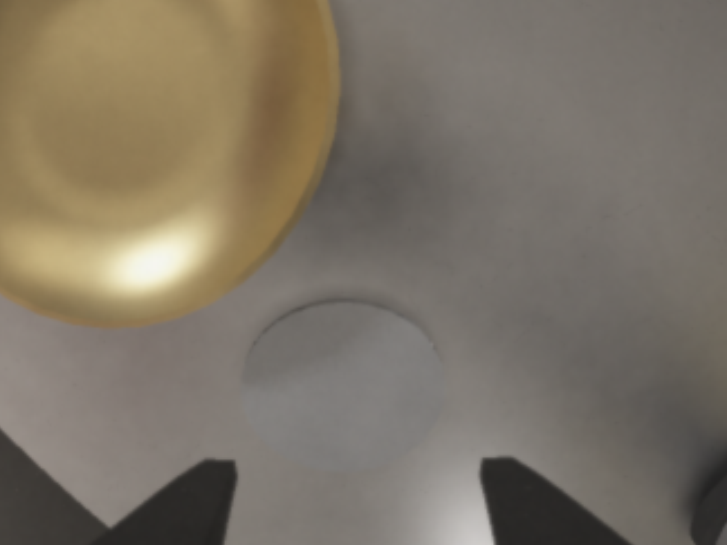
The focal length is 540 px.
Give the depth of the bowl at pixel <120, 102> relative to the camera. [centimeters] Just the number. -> 17.5
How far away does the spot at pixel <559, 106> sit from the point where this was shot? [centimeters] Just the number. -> 18.6
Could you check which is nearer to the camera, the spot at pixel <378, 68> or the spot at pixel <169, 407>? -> spot at pixel <378, 68>
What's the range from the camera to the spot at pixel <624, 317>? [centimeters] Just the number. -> 22.0
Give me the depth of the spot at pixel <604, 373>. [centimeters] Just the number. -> 23.1
